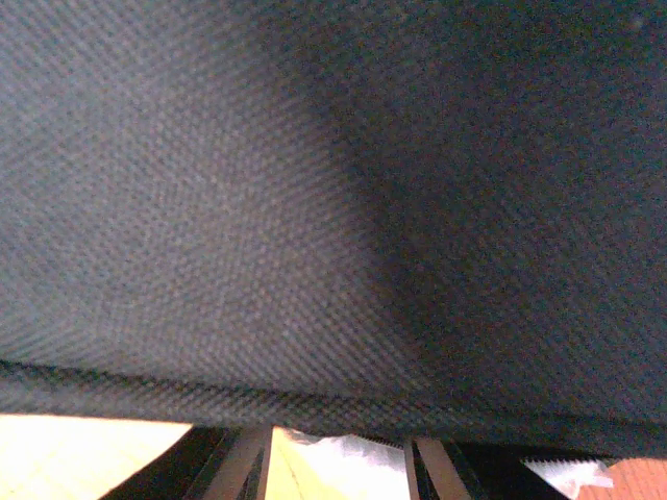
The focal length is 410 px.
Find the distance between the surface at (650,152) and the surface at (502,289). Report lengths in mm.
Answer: 23 mm
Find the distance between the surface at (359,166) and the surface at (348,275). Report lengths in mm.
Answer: 13 mm
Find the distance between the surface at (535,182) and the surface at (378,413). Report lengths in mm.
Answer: 34 mm
